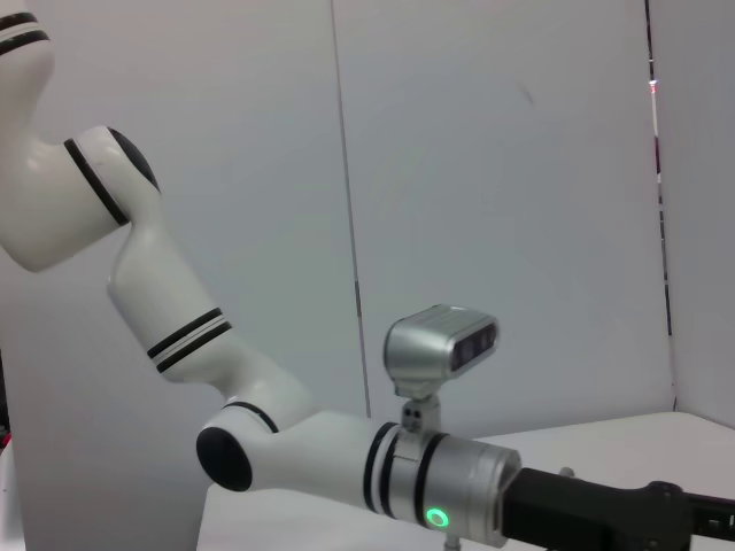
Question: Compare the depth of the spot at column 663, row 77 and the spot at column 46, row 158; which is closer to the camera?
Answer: In the depth comparison of the spot at column 663, row 77 and the spot at column 46, row 158, the closer one is the spot at column 46, row 158.

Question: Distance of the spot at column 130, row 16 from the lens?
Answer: From the lens, the spot at column 130, row 16 is about 0.784 m away.

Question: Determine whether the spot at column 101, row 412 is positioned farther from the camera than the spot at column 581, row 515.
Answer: Yes

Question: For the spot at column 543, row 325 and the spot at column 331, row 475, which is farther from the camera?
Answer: Of the spot at column 543, row 325 and the spot at column 331, row 475, the one farther from the camera is the spot at column 543, row 325.

